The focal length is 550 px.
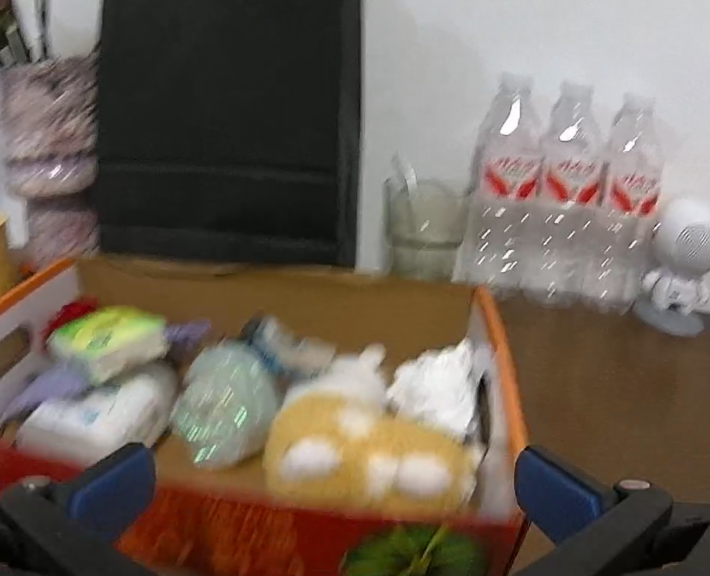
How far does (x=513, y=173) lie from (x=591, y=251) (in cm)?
11.5

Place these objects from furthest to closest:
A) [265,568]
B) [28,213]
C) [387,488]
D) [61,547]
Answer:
1. [28,213]
2. [387,488]
3. [265,568]
4. [61,547]

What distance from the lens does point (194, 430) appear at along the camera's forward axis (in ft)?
0.967

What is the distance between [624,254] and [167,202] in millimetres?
455

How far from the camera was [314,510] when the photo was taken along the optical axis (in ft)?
0.622

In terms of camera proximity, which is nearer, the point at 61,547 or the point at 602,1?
the point at 61,547

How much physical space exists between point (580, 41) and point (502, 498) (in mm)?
467

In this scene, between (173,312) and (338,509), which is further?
(173,312)

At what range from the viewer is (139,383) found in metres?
0.298

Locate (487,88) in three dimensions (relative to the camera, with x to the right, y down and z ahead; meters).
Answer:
(0.135, -0.203, 0.526)

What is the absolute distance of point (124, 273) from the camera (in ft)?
1.368

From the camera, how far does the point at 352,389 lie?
291 millimetres

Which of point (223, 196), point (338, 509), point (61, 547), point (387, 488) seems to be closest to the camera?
point (61, 547)

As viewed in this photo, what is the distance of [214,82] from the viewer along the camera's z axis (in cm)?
45.9

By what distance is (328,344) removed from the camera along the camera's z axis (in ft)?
1.375

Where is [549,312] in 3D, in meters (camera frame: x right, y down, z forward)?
(0.193, 0.023, 0.528)

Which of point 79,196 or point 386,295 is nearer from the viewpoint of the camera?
point 386,295

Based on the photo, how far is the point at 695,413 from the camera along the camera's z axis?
36.9 cm

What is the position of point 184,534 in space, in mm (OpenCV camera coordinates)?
(-71, 102, 207)

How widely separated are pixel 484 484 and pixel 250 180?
338 mm

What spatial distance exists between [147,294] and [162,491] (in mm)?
254

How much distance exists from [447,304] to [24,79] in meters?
0.465

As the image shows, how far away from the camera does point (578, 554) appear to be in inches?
2.61
